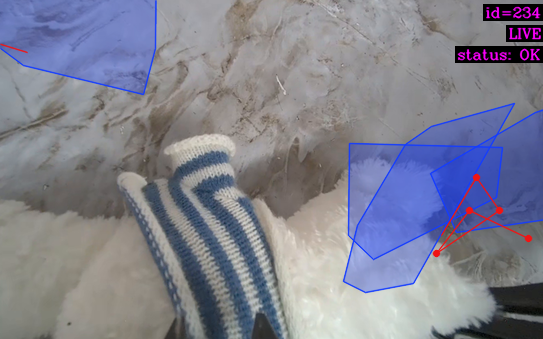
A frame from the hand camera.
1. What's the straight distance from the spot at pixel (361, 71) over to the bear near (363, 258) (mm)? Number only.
212
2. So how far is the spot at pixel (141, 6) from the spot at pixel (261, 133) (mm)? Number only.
143
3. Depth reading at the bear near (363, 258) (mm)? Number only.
143
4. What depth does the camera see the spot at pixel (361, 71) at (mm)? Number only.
303
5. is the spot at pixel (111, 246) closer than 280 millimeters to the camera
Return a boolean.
true
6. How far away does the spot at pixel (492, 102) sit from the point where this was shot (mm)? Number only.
374
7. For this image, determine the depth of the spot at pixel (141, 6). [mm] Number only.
219
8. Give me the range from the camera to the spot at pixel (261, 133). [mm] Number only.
241
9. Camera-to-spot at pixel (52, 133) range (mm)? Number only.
172
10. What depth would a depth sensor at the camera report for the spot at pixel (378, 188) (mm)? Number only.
186
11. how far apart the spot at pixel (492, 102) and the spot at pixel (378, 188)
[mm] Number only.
275
